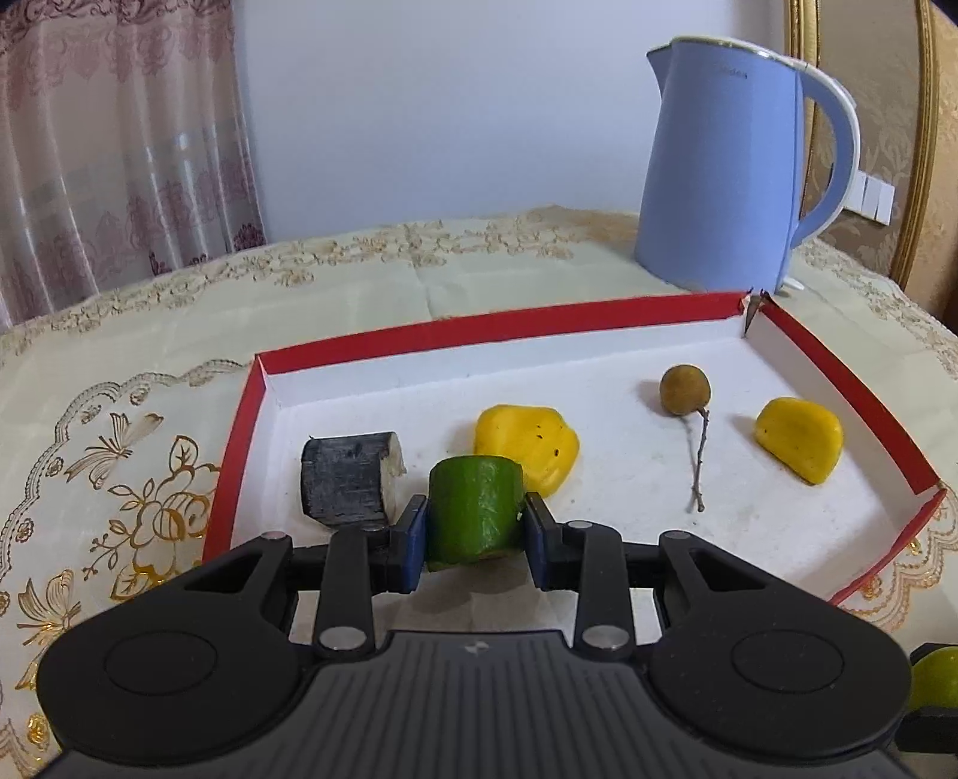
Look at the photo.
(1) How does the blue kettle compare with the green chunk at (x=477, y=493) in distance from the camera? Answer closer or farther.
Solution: farther
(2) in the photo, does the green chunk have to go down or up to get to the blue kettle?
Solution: up
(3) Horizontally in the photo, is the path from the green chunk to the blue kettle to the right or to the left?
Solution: right
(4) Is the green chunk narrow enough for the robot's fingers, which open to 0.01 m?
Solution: no
